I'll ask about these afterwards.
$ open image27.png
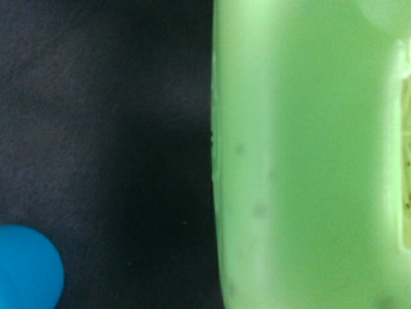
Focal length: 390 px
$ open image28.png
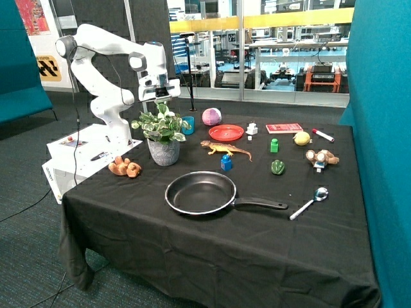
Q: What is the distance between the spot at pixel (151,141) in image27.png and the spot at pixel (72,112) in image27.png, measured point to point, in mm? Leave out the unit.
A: 48
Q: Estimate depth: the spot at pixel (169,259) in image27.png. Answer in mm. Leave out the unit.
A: 225
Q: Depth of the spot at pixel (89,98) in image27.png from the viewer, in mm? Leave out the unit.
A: 224
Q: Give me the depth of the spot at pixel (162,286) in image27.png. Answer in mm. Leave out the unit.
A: 225
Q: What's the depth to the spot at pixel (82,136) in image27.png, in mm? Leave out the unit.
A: 224
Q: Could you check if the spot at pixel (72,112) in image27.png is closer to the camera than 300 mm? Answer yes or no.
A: Yes.
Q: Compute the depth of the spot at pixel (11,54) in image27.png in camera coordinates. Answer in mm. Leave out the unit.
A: 224
